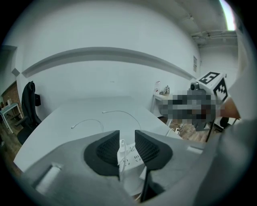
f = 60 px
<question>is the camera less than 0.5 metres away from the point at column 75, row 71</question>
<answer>Nope</answer>
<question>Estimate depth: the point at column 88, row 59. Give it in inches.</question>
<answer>Looking through the camera, the point at column 88, row 59 is about 28.9 inches away.</answer>
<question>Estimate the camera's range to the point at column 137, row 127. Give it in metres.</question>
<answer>The distance from the camera to the point at column 137, row 127 is 0.363 metres.</answer>
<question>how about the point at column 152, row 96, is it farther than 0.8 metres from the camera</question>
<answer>Yep</answer>
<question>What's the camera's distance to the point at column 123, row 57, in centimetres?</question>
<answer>In camera coordinates, the point at column 123, row 57 has a depth of 87.4 centimetres.</answer>
